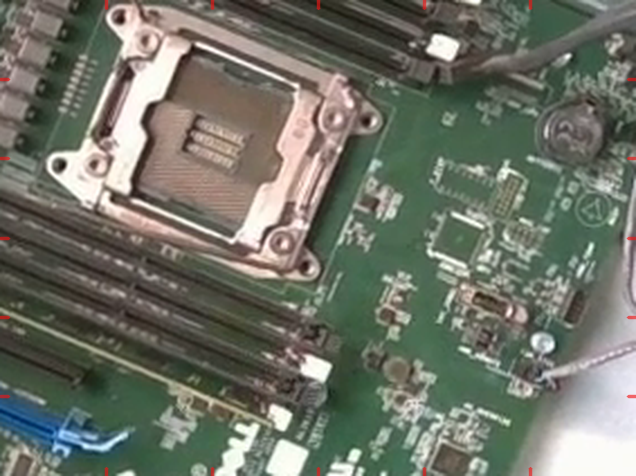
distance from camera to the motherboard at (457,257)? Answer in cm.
~32.2 centimetres
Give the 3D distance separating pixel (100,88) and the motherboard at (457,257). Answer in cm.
~14.0 centimetres
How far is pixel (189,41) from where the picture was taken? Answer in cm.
~30.6 centimetres
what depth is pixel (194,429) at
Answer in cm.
~31.6 centimetres
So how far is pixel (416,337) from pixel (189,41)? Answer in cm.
~13.2 centimetres
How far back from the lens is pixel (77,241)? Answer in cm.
~30.7 centimetres
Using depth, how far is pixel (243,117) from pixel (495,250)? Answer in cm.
~10.0 centimetres
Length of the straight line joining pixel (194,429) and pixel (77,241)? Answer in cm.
~8.0 centimetres
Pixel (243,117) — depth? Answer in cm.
~30.9 centimetres
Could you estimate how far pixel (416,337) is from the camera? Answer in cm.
~32.2 centimetres
